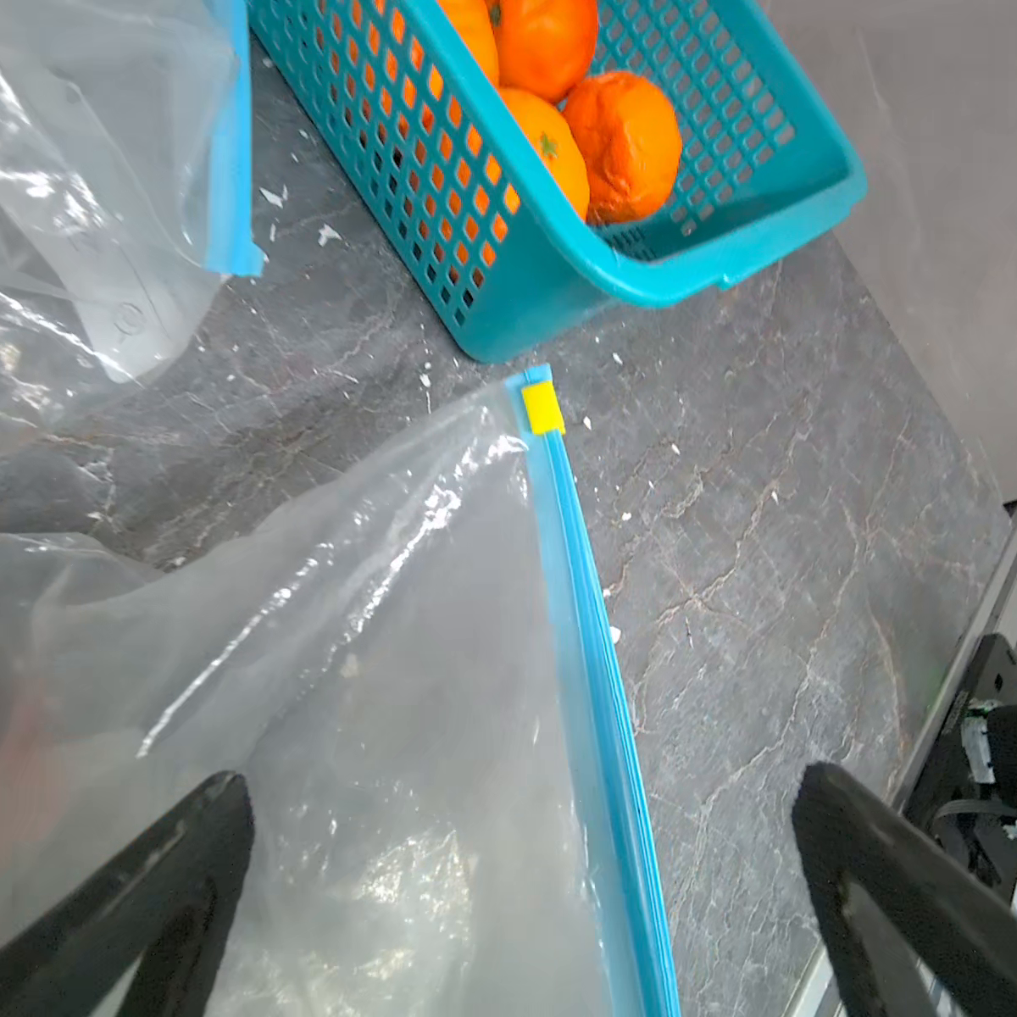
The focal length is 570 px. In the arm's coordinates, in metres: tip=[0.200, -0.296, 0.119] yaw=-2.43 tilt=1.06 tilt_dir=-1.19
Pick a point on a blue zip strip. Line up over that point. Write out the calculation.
Blue zip strip: at (236, 256)
Spot straight below the gripper: (357, 816)
Error right in the picture ≈ -0.070 m
Error up in the picture ≈ 0.134 m
Picture right, in the arm's axes = (cos(yaw), sin(yaw)) = (cos(-2.43), sin(-2.43)) = (-0.757, -0.653)
Picture up, in the arm's axes = (-sin(yaw), cos(yaw)) = (0.653, -0.757)
Move = error right × picture right + error up × picture up = -0.070 × (-0.757, -0.653) + 0.134 × (0.653, -0.757) = (0.140, -0.056) m
Goal = tip + move = (0.200, -0.296) + (0.140, -0.056) = (0.340, -0.352) m
Distance to move = √(0.140² + (-0.056)²) = 0.151 m
Lined up before moving (within 0.02 m)? 0.151 ≥ 0.02, so no
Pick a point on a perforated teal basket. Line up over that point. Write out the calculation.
Perforated teal basket: at (513, 266)
Spot straight below the gripper: (357, 816)
Error right in the picture ≈ 0.011 m
Error up in the picture ≈ 0.158 m
Picture right, in the arm's axes = (cos(yaw), sin(yaw)) = (cos(-2.43), sin(-2.43)) = (-0.757, -0.653)
Picture up, in the arm's axes = (-sin(yaw), cos(yaw)) = (0.653, -0.757)
Move = error right × picture right + error up × picture up = 0.011 × (-0.757, -0.653) + 0.158 × (0.653, -0.757) = (0.095, -0.127) m
Goal = tip + move = (0.200, -0.296) + (0.095, -0.127) = (0.295, -0.423) m
Distance to move = √(0.095² + (-0.127)²) = 0.159 m
Lined up before moving (within 0.02 m)? 0.159 ≥ 0.02, so no
